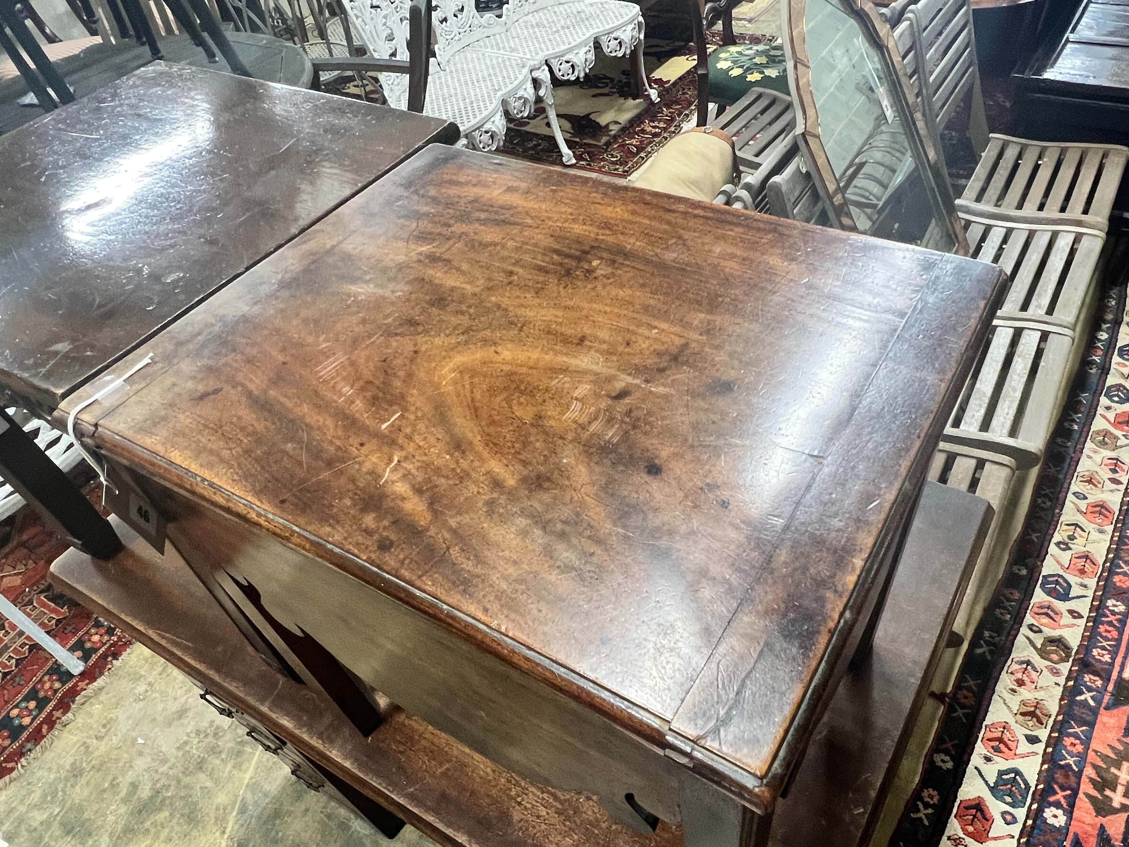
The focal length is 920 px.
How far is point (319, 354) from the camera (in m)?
0.645
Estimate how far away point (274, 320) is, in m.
0.671
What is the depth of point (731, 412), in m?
0.589
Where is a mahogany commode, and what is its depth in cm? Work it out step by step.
Location: (559, 474)
Edges: (69, 402), (899, 533)
Size in pixels = sqrt((899 - 69)**2 + (533 - 402)**2) = 840 px
Real size ~ 55.0 cm
Depth = focal length * real size / size in pixels = 920 * 55.0 / 840 = 60.2 cm
